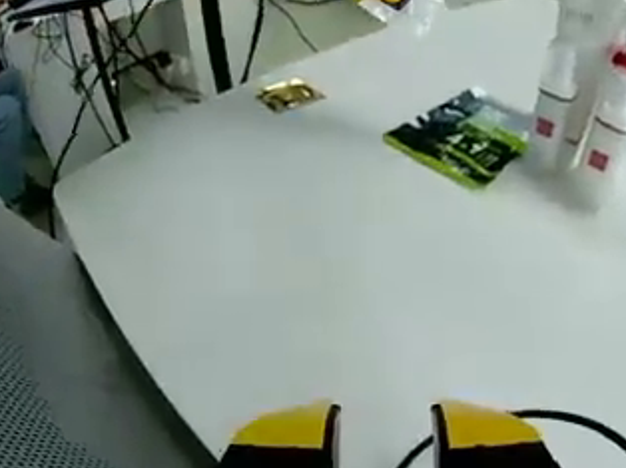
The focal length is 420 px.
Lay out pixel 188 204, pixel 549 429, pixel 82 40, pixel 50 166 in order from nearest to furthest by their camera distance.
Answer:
pixel 549 429 → pixel 188 204 → pixel 82 40 → pixel 50 166

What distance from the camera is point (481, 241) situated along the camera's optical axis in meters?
0.28

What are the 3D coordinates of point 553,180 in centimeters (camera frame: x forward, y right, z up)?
(30.6, 19.7, 4.5)

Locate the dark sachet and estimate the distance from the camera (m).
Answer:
(457,136), 0.367 m

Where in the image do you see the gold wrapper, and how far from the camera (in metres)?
(288, 94), 0.462 metres

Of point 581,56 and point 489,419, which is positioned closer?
point 489,419

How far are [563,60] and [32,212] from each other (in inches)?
74.88

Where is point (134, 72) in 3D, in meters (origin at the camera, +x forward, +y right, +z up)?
(2.239, -1.099, 0.936)

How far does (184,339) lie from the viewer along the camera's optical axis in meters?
0.25

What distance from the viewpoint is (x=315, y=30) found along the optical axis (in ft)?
8.98

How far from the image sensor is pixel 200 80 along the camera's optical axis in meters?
1.90

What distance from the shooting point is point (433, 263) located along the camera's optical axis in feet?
0.88

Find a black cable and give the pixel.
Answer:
(615,437)

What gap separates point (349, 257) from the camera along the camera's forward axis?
0.28m

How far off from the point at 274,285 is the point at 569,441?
0.20m

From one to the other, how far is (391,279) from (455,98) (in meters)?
0.26

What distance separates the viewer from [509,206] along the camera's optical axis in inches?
11.77

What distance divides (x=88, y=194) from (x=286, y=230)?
0.698 ft

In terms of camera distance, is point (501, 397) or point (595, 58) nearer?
point (501, 397)

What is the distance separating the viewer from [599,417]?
17.3 centimetres
